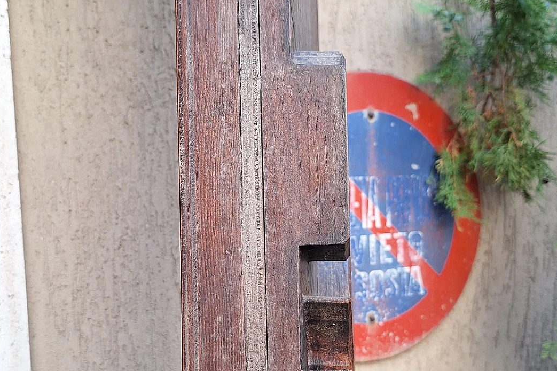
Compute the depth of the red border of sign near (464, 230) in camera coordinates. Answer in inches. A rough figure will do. 39 inches
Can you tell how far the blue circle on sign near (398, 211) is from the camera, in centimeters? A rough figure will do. 97 centimeters
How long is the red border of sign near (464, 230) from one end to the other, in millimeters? 270 millimeters
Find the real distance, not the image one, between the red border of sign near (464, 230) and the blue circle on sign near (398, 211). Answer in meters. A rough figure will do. 0.08 meters
